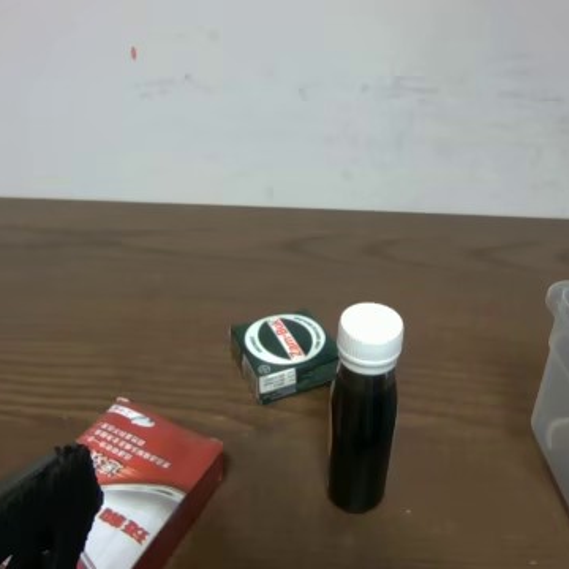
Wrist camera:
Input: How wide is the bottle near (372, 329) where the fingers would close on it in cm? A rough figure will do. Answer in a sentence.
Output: To fit around the bottle near (372, 329), the fingers should spread 3 centimetres.
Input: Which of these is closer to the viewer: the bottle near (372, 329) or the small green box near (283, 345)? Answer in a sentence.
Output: Comparing the bottle near (372, 329) with the small green box near (283, 345), the nearer to the camera is the bottle.
